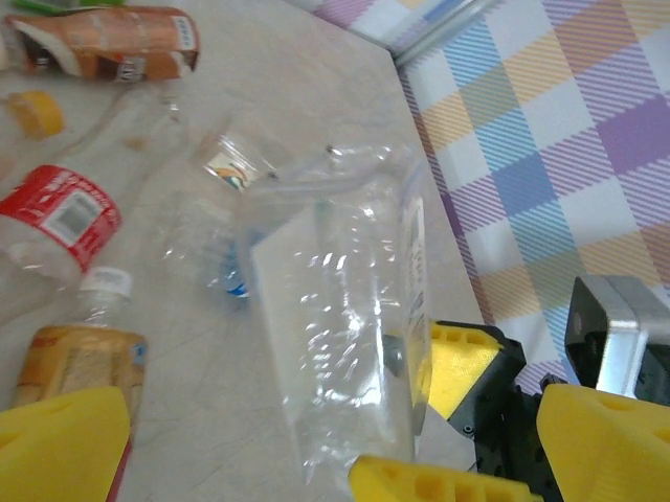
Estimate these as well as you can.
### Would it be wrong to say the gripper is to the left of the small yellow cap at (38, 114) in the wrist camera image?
Yes.

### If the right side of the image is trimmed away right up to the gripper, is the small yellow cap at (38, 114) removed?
No.

